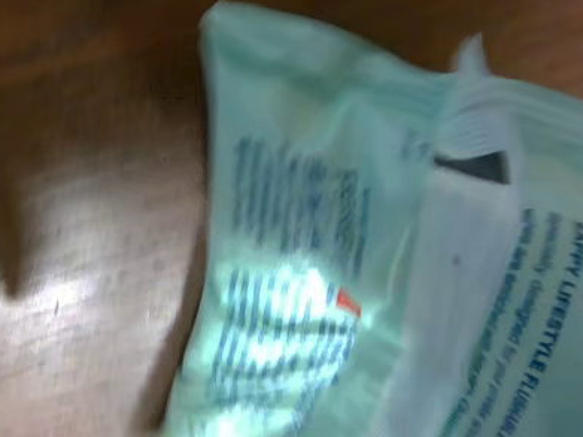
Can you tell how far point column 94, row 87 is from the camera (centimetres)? About 9 centimetres from the camera.
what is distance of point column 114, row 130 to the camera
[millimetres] Approximately 93 millimetres.
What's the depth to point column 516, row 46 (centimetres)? I'd estimate 11 centimetres.
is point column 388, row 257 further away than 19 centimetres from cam no
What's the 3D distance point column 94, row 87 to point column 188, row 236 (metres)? Estimated: 0.04 metres.
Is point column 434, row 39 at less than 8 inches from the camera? yes
